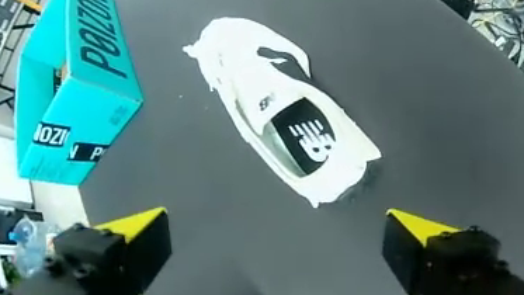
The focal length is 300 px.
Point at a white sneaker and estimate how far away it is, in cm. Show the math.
Position in the image: (246, 82)
Edge pixels: (241, 135), (312, 81)
Size in pixels = √((312 - 241)² + (135 - 81)²) = 89 px
Real size ≈ 8.6 cm
Depth = focal length · real size / size in pixels = 300 · 8.6 / 89 = 29.0 cm
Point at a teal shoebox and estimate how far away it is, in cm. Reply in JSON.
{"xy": [68, 121], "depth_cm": 40.6}
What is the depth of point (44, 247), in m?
1.483
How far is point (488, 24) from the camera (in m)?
0.817
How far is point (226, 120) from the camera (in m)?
0.404
